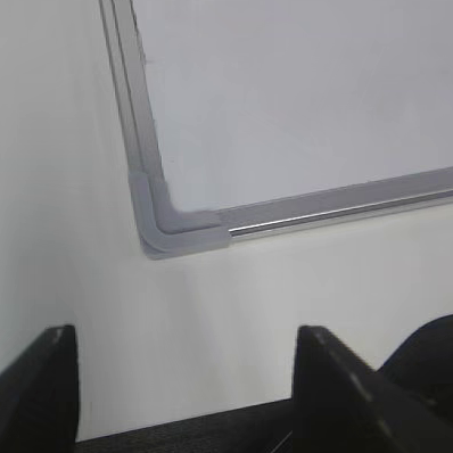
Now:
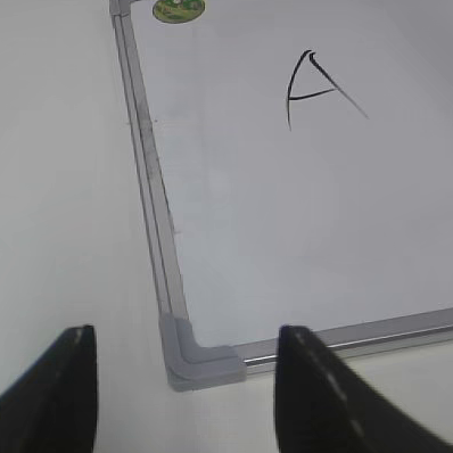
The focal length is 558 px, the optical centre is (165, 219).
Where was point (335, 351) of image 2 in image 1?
[331, 216]
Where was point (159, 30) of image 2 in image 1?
out of view
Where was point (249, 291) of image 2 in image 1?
[237, 143]
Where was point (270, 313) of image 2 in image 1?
[260, 171]
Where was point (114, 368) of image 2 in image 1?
[78, 234]
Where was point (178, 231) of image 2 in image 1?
[149, 60]
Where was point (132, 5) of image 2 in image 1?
out of view
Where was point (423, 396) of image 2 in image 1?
[421, 265]
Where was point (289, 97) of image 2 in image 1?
out of view
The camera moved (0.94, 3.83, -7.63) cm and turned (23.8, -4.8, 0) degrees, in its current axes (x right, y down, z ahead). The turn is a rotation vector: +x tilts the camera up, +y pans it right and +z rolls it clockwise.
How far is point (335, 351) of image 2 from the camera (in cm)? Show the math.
Match in image 1: (331, 216)
Lens distortion: small
Corrected for the turn = (331, 216) rotated by (-23.8, 4.8, 0) degrees = (402, 466)
Disparity in y = 466 − 351 = 115 px
Pixels from centre = 466 − 219 = 247 px
Depth = (focal length × move down − pixels from centre × move ahead) ÷ disparity = (558 × 3.83 − 247 × (-7.63)) ÷ 115 = (2137.14 − (-1884.61)) ÷ 115 = 4021.75 ÷ 115 = 35.0 cm
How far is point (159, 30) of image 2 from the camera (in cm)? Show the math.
Match in image 1: out of view, so can't triangulate
Depth by eye ≈ 57.3 cm
